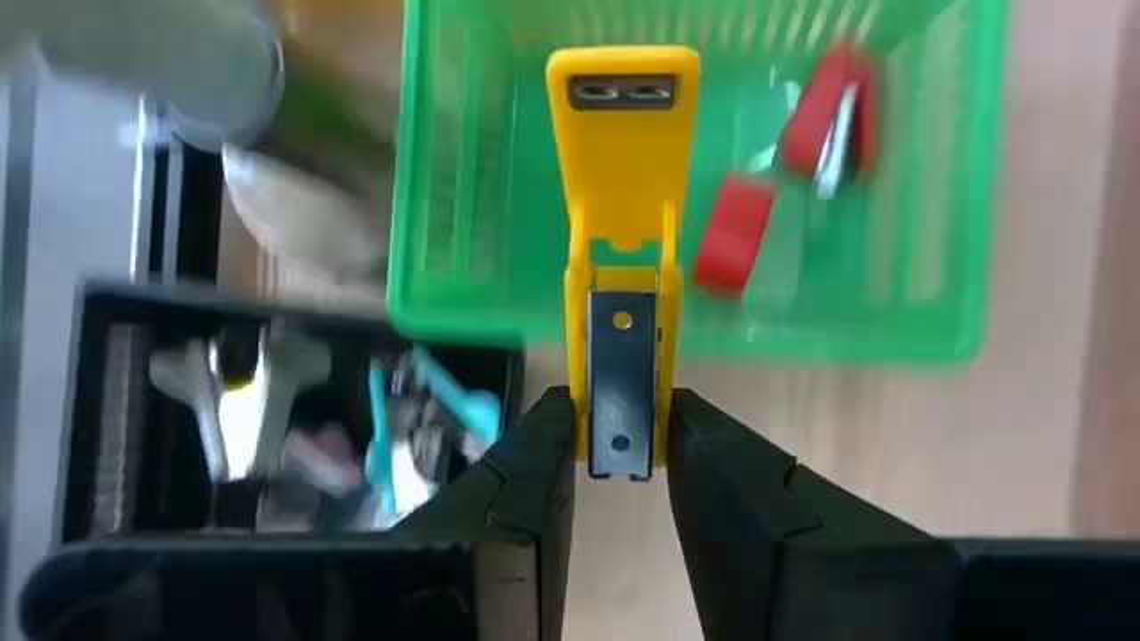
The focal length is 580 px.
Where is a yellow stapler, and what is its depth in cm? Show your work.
Position in the image: (620, 232)
Edge pixels: (622, 47), (622, 476)
Size in the image = 476 − 47 = 429 px
Actual size ≈ 6.3 cm
Depth = focal length × actual size ÷ size in the image = 580 × 6.3 ÷ 429 = 8.5 cm
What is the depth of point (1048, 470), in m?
0.19
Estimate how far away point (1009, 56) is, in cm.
18.7
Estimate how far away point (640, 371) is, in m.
0.09
